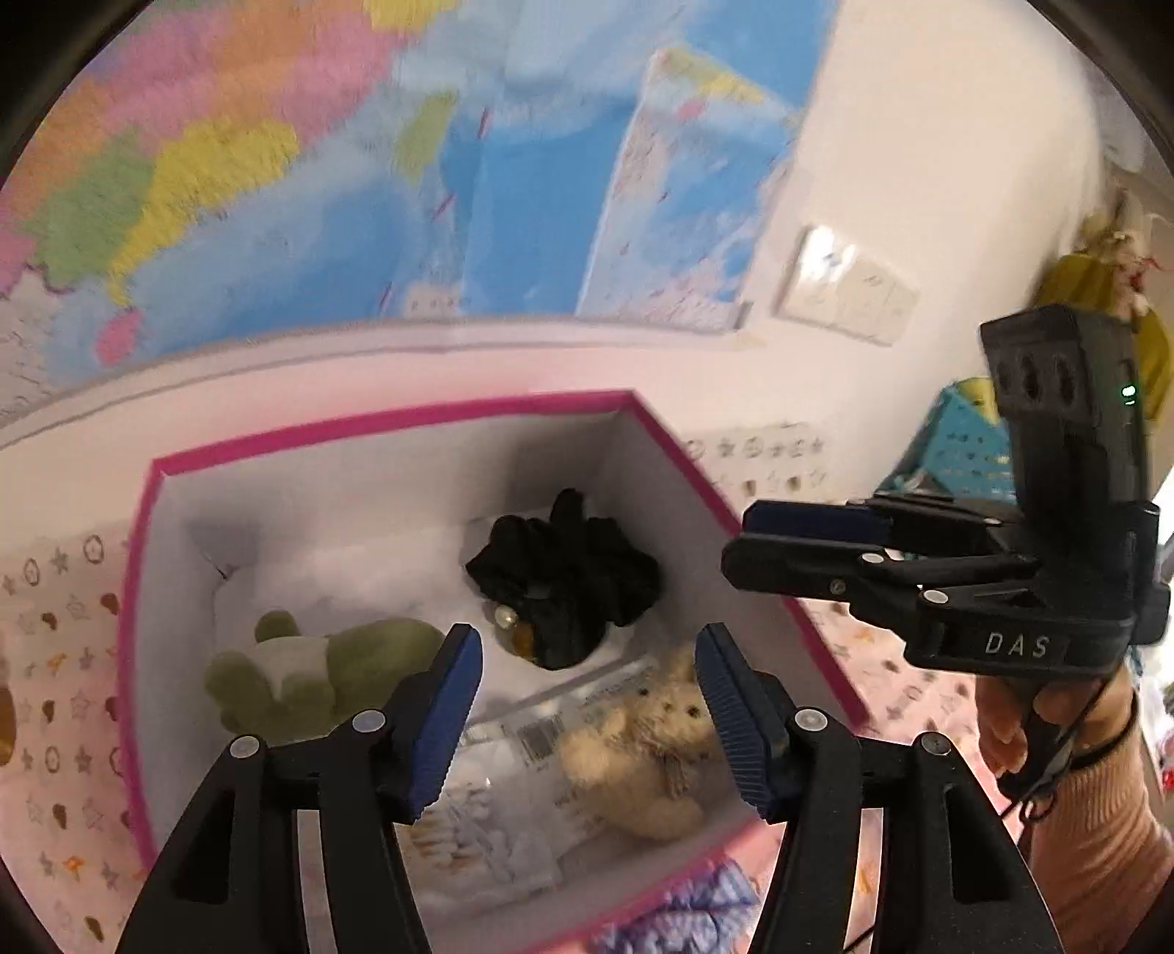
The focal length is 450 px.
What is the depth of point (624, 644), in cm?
27.6
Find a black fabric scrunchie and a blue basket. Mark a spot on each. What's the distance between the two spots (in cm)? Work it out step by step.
Black fabric scrunchie: pixel (566, 580), depth: about 25.5 cm
Blue basket: pixel (962, 448), depth: about 60.9 cm
Offset across the image: about 71.3 cm
Depth offset = 60.9 - 25.5 = 35.4 cm
Total distance = sqrt(offset across the image^2 + depth offset^2) = sqrt(71.3^2 + 35.4^2) = 79.6 cm
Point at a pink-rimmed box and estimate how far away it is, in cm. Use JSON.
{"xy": [382, 430], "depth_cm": 21.9}
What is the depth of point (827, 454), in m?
0.479
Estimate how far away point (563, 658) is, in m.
0.244
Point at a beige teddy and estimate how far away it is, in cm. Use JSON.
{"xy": [654, 749], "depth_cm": 19.4}
